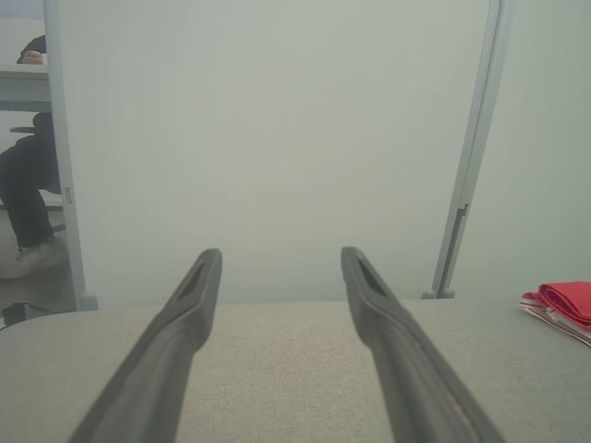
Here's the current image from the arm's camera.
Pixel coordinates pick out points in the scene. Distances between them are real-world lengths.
Point (x=473, y=266) and point (x=409, y=115) are 0.51 meters apart.
Straight-line distance, point (x=78, y=133) to point (x=490, y=50): 1.05 meters.
Of point (x=250, y=48) and point (x=409, y=115), the camera is closer to point (x=250, y=48).
Point (x=78, y=133) has a depth from the camera of 0.70 meters.
Seen from the camera, point (x=490, y=50) lies at a depth of 0.79 meters.
The distance between the lens and point (x=74, y=245) is 0.74 meters.
